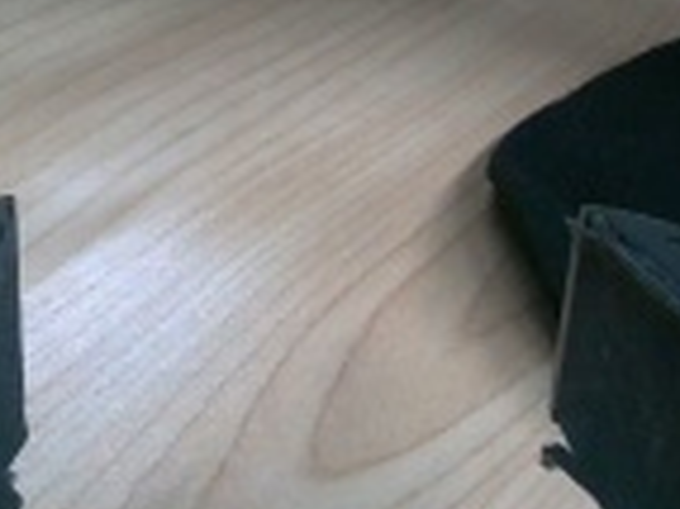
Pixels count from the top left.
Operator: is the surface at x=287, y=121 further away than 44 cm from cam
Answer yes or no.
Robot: no
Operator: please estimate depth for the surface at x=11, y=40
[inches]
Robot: approx. 7.0 in
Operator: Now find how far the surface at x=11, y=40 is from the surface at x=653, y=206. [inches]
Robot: approx. 4.8 in
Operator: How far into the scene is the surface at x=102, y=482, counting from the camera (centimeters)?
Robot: approx. 13.3 cm
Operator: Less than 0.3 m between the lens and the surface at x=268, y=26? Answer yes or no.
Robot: yes
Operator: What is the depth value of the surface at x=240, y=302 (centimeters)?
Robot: approx. 15.9 cm
